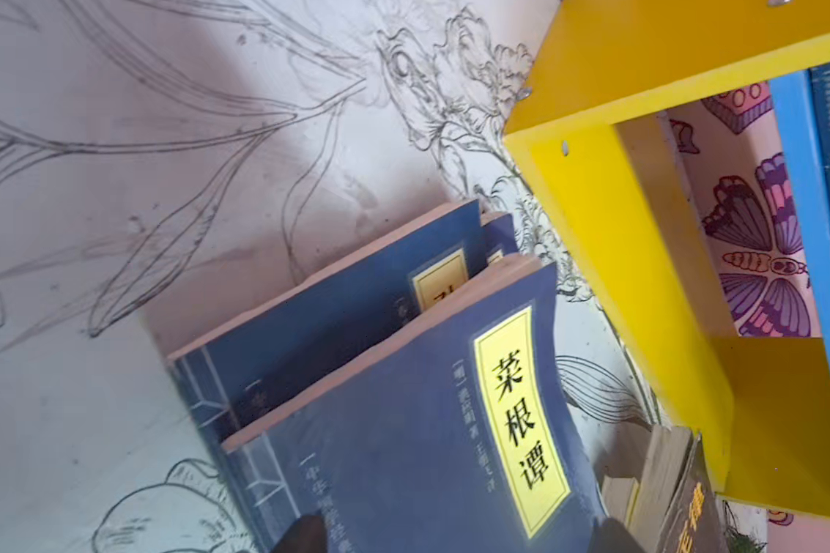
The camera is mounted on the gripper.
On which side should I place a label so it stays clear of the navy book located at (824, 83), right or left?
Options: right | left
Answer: left
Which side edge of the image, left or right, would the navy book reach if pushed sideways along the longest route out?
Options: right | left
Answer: left
